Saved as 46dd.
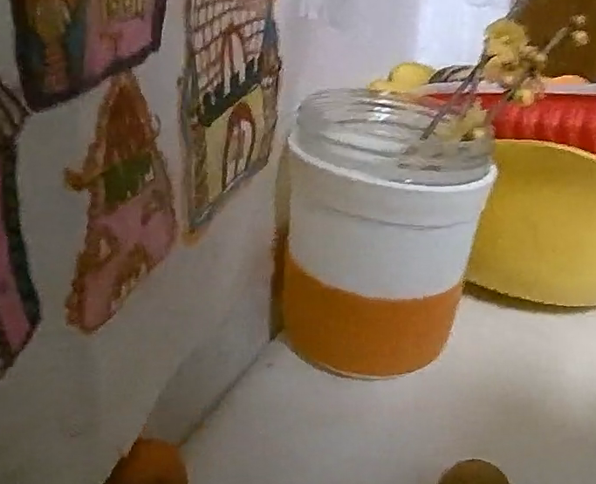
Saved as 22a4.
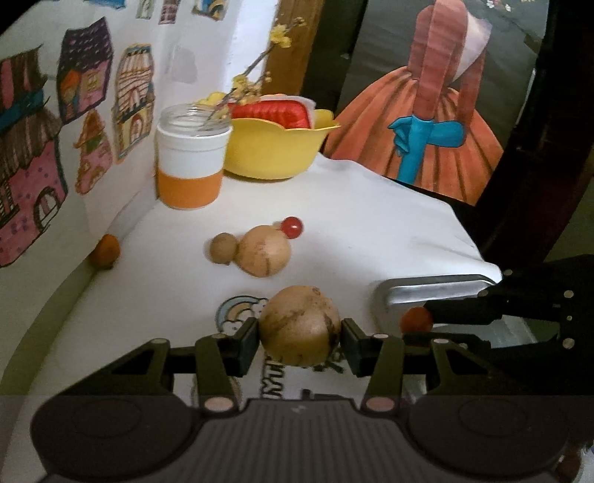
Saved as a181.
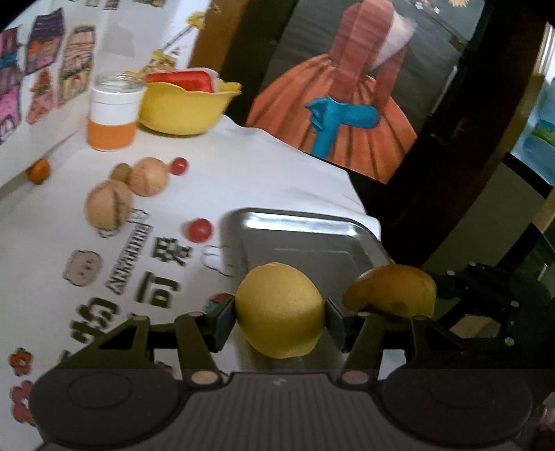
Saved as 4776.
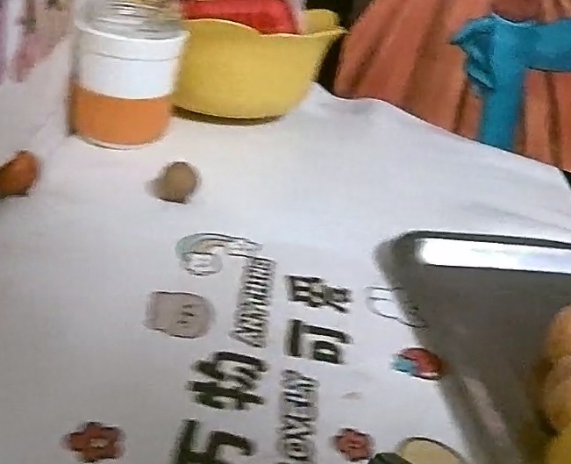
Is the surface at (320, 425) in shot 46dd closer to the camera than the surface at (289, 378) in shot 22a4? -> No.
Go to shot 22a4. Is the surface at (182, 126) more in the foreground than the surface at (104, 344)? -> No.
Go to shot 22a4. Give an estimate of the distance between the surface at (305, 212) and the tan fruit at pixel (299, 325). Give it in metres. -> 0.23
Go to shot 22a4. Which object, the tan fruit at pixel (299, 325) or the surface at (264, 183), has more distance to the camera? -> surface at (264, 183)
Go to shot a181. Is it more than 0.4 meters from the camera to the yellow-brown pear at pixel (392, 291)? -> No.
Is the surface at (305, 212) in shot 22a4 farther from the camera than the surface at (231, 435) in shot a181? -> Yes.
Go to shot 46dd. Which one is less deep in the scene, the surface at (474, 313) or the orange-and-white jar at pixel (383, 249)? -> orange-and-white jar at pixel (383, 249)
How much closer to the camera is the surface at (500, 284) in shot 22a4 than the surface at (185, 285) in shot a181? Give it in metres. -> 0.05
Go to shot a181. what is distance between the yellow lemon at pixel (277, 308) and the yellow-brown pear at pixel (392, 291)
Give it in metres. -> 0.08
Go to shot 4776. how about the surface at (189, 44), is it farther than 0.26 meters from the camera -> Yes.
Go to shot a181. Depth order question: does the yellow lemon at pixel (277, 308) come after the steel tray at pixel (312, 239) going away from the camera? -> No.
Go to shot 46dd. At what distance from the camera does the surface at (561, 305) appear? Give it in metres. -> 0.34
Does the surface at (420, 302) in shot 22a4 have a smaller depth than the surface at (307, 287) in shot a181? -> No.
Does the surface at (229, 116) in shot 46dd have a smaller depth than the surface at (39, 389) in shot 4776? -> Yes.
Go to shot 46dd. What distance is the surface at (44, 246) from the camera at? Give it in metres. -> 0.13
